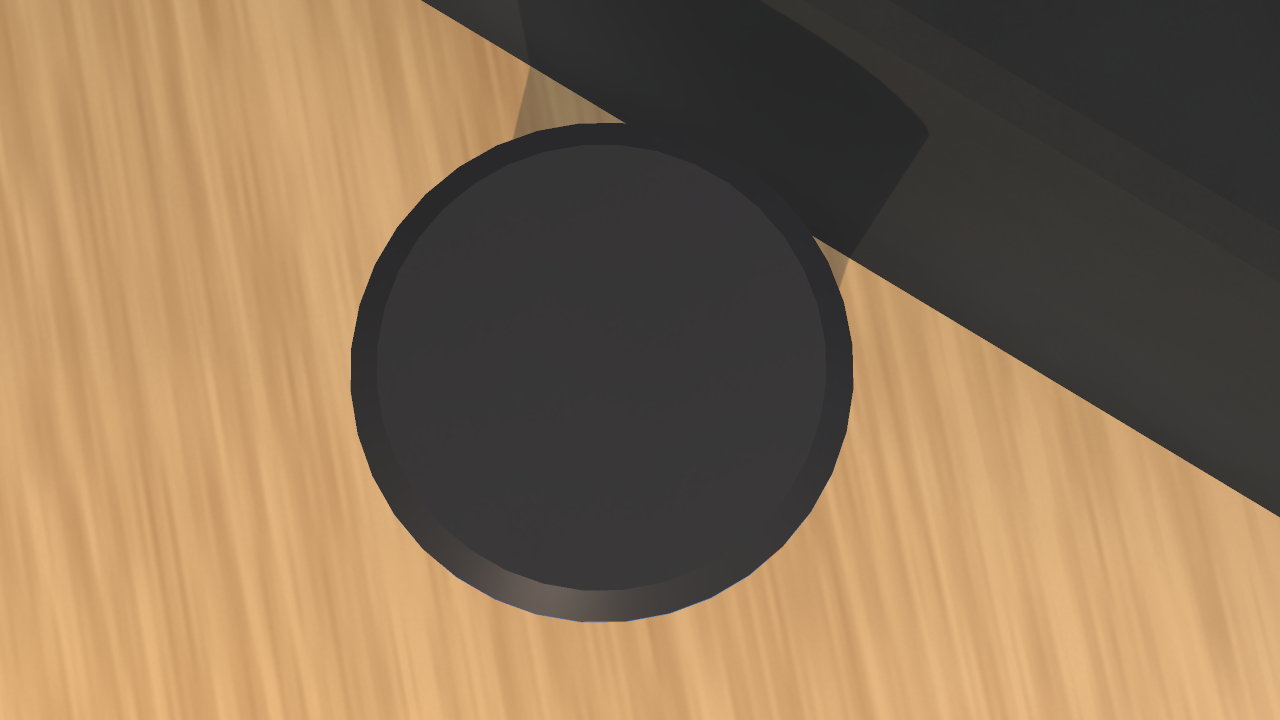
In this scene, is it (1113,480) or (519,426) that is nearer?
(519,426)

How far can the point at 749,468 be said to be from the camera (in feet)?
0.751

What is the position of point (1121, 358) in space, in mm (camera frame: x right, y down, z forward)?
(84, 0, 311)

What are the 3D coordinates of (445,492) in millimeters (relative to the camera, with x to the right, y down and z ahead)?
(-25, 17, 228)

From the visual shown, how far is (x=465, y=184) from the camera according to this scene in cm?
23.4

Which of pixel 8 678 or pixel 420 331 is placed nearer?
pixel 420 331

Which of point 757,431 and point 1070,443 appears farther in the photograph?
point 1070,443

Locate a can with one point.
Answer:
(602, 372)

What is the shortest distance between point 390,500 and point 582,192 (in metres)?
0.047

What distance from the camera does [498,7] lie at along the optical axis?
333 mm

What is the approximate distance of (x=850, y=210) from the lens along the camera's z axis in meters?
0.323

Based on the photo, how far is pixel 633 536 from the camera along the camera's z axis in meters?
0.228

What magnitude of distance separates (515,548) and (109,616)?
0.150m

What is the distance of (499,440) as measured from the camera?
229 millimetres

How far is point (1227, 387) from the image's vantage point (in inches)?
11.44

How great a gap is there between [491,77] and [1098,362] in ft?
0.433

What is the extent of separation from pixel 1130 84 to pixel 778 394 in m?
0.162

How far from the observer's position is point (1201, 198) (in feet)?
0.773
